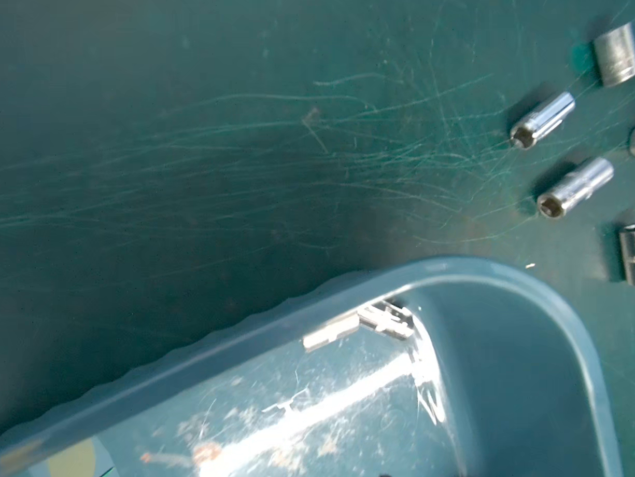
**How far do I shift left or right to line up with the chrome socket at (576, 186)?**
Should be 4.7 inches right.

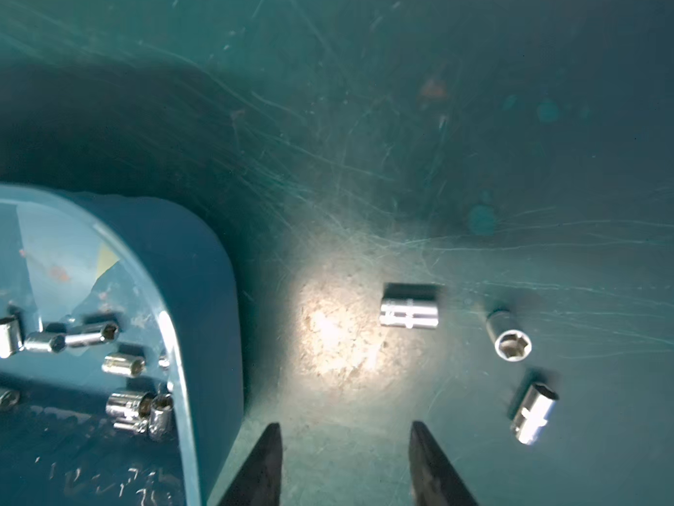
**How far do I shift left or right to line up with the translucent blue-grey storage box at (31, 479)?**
Should be 7.0 inches left.

